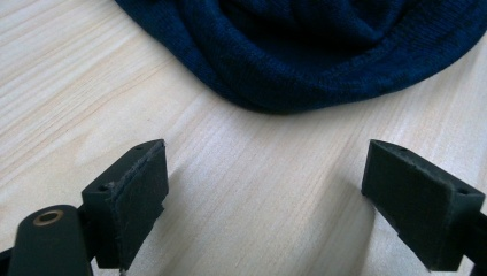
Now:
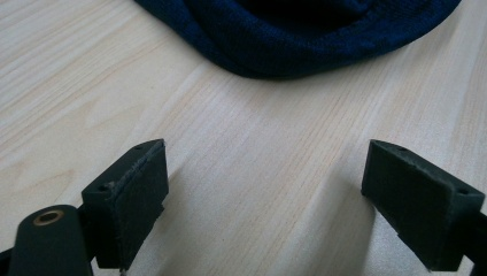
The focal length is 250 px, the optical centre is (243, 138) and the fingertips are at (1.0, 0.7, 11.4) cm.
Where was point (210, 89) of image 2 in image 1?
[211, 122]
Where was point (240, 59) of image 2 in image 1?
[244, 92]
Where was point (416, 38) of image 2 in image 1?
[437, 72]
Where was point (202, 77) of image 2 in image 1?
[203, 109]
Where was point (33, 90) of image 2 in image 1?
[22, 120]
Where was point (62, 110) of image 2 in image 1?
[51, 145]
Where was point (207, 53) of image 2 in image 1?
[208, 83]
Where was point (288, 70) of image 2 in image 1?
[297, 106]
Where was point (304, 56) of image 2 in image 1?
[315, 96]
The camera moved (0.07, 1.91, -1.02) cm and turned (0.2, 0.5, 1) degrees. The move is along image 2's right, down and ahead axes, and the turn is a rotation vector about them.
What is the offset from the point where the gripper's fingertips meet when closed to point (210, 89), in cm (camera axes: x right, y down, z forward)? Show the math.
In image 1: (211, 122)
Lens distortion: small
With the camera's turn undone = (211, 122) rotated by (-0.2, -0.5, -1) degrees = (209, 123)
Parallax in y = 123 − 89 = 34 px
Pixels from centre = 123 − 138 = -15 px
Depth = (focal length × move down − pixels from centre × move ahead) ÷ parallax = (250 × 1.91 − (-15) × (-1.02)) ÷ 34 = (477.5 − 15.3) ÷ 34 = 462.2 ÷ 34 = 13.6 cm
Right of the camera = (x − centre x) × depth ÷ focal length = (210 − 243) × 13.6 ÷ 250 = -1.8 cm
Down from the camera = (y − centre y) × depth ÷ focal length = (89 − 138) × 13.6 ÷ 250 = -2.7 cm
Offset = (right, down, depth) − fingertips = (-1.8, -2.7, 13.6) − (1.0, 0.7, 11.4) = (-2.8, -3.4, 2.2) cm
Between the fingers? no
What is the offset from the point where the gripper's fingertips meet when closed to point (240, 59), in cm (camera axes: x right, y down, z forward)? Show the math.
In image 1: (244, 92)
Lens distortion: small
With the camera's turn undone = (244, 92) rotated by (-0.2, -0.5, -1) degrees = (241, 93)
Parallax in y = 93 − 59 = 34 px
Pixels from centre = 93 − 138 = -45 px
Depth = (focal length × move down − pixels from centre × move ahead) ÷ parallax = (250 × 1.91 − (-45) × (-1.02)) ÷ 34 = (477.5 − 45.9) ÷ 34 = 431.6 ÷ 34 = 12.7 cm
Right of the camera = (x − centre x) × depth ÷ focal length = (240 − 243) × 12.7 ÷ 250 = -0.2 cm
Down from the camera = (y − centre y) × depth ÷ focal length = (59 − 138) × 12.7 ÷ 250 = -4.0 cm
Offset = (right, down, depth) − fingertips = (-0.2, -4.0, 12.7) − (1.0, 0.7, 11.4) = (-1.2, -4.7, 1.3) cm
Between the fingers? no
